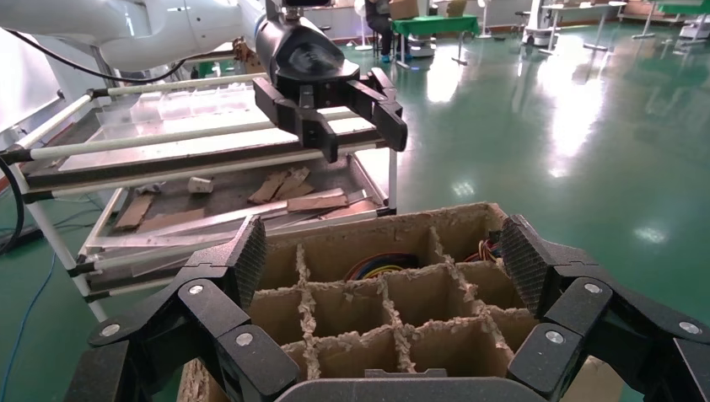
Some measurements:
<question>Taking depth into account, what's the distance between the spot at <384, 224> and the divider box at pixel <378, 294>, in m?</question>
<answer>0.11 m</answer>
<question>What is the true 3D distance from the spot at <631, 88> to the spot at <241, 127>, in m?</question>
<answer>4.78 m</answer>
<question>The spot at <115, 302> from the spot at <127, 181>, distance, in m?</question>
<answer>0.81 m</answer>
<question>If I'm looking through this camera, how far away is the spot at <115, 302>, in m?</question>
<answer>1.56 m</answer>
